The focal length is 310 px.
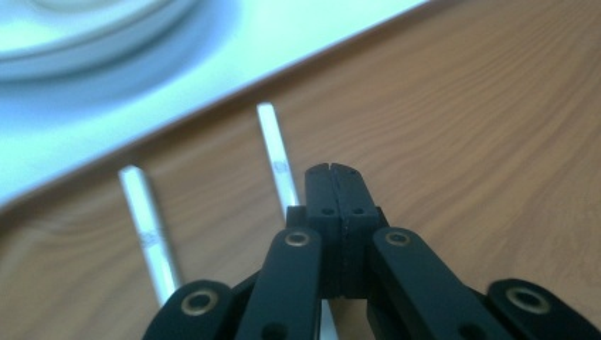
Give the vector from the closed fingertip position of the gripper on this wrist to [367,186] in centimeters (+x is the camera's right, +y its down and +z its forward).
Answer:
(1.7, 0.0, 1.1)

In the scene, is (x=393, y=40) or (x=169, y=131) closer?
(x=169, y=131)

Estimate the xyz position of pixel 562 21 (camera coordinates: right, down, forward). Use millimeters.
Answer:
(156, -88, 181)

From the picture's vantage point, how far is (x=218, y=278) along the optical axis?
0.104 m

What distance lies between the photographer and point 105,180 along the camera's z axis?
0.116m

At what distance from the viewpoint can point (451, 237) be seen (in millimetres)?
115

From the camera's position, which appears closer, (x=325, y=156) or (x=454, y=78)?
(x=325, y=156)

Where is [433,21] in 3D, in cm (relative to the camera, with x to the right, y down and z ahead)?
(7.5, -8.3, 17.2)

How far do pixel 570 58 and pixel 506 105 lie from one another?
0.192 feet

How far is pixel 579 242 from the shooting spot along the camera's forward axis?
0.118m

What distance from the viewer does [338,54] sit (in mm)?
149

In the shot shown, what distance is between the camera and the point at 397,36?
164mm

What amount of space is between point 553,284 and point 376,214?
0.085 metres

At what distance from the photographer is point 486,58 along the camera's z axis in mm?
162

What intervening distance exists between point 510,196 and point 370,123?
0.211 ft

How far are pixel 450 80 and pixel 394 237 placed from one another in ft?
0.377

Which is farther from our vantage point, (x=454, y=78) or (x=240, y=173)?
(x=454, y=78)

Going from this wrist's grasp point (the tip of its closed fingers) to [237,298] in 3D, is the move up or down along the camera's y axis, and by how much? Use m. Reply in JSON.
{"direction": "down", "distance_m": 0.018}

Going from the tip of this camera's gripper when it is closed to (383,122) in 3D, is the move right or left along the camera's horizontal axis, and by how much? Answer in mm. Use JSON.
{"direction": "right", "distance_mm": 27}

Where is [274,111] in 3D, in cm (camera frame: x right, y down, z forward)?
(-1.1, -2.6, 13.5)

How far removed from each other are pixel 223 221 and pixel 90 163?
0.053 meters

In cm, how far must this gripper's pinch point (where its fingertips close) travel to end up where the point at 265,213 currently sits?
2.5

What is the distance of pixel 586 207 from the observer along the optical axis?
12.5cm

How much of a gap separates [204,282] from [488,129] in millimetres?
138

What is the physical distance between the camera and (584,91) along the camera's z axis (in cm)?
15.5
